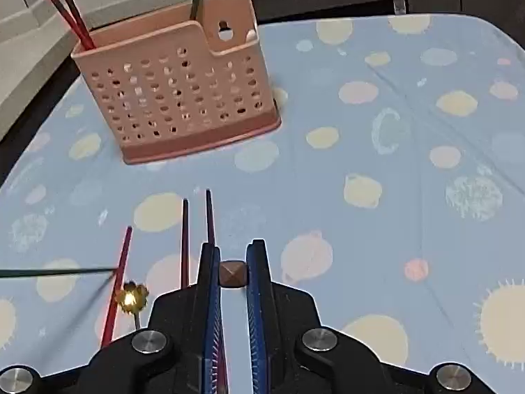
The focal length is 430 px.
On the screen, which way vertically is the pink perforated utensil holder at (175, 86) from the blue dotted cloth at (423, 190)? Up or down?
Up.

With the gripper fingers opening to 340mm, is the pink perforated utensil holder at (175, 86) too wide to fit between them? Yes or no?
No.

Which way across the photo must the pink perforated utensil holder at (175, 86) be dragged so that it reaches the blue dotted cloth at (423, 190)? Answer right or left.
Right.

